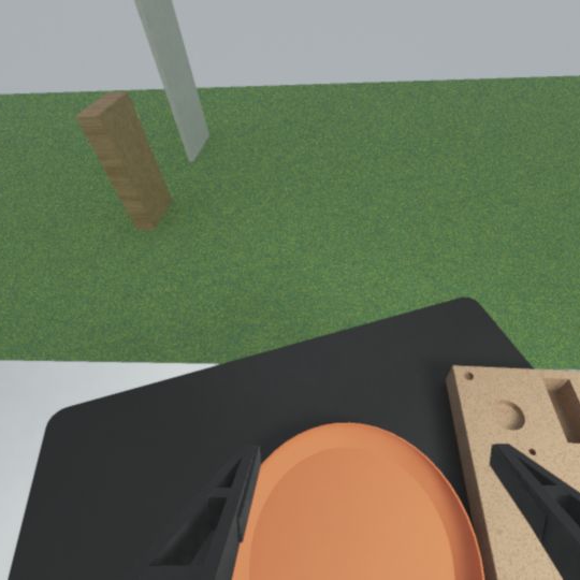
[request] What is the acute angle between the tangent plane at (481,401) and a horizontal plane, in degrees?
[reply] 0
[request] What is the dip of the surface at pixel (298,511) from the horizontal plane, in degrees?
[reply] 0
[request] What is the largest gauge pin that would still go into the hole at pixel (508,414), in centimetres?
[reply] 2.9
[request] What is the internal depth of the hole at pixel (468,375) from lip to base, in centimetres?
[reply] 0.6
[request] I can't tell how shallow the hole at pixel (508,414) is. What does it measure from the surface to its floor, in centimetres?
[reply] 0.8
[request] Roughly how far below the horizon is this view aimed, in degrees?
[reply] 47
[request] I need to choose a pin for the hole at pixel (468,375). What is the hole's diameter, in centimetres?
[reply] 1.0
